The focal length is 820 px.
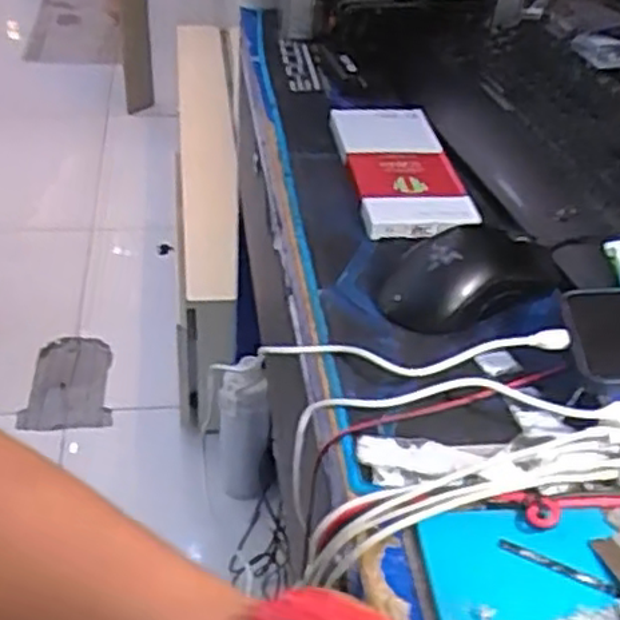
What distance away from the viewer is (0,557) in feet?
0.92

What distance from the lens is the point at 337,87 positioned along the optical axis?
828mm

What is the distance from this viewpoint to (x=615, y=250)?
0.53 meters

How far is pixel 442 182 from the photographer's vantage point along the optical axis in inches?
25.77

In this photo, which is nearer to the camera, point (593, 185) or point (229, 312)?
point (593, 185)

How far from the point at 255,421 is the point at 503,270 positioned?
32.85 inches

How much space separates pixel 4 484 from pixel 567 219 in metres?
0.45

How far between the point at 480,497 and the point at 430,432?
5.7 centimetres

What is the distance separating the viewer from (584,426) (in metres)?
0.44

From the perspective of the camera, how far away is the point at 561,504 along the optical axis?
0.41 metres

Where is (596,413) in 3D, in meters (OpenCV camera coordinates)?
(0.151, 0.055, 0.435)

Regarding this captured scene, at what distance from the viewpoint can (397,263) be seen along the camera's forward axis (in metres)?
0.55

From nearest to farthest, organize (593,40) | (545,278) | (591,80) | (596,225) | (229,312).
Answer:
(545,278)
(596,225)
(591,80)
(593,40)
(229,312)

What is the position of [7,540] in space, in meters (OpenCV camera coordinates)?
(-0.105, 0.080, 0.282)

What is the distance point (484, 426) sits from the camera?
0.46m

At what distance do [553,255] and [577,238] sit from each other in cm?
2.4

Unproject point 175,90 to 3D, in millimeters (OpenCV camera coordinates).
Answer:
(-432, -706, 2635)

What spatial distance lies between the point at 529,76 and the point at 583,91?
5.2 centimetres

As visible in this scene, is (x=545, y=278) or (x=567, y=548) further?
(x=545, y=278)

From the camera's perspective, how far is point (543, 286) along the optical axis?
21.07 inches

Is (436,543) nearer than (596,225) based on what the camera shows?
Yes

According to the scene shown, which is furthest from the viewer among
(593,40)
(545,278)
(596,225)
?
(593,40)

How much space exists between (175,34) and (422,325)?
2.26 m
